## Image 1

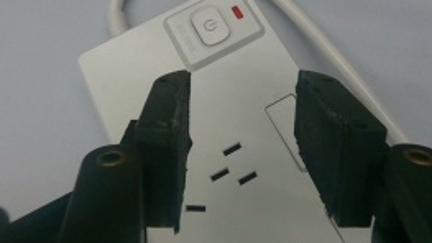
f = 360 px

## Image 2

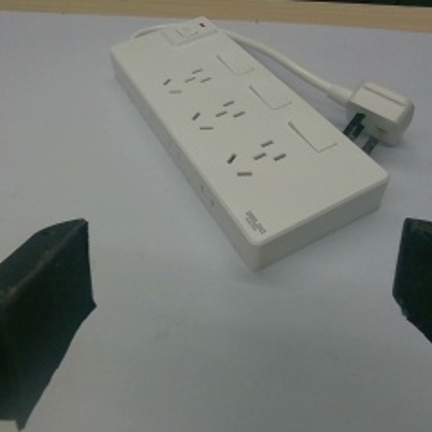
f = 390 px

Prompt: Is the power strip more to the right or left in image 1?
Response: left

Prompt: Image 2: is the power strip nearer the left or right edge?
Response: right

